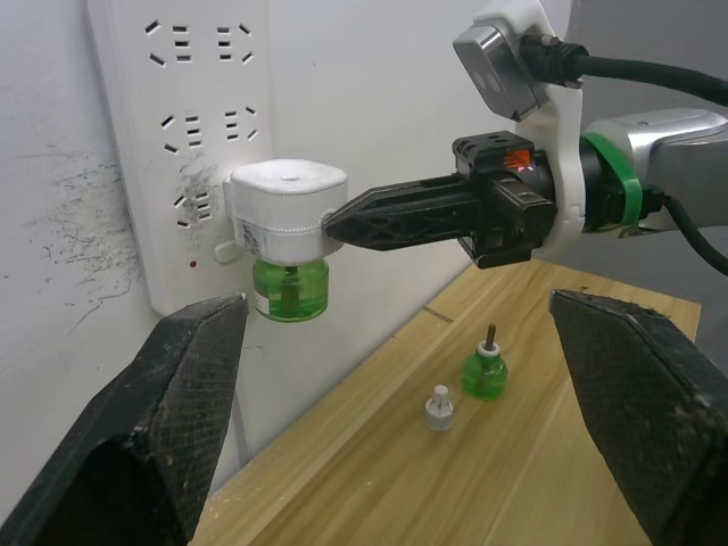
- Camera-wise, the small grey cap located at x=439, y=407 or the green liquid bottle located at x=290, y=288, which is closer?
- The green liquid bottle
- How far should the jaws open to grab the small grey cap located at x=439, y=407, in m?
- 0.025 m
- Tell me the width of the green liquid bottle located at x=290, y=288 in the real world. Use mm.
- 36 mm
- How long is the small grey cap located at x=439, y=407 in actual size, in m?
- 0.039 m
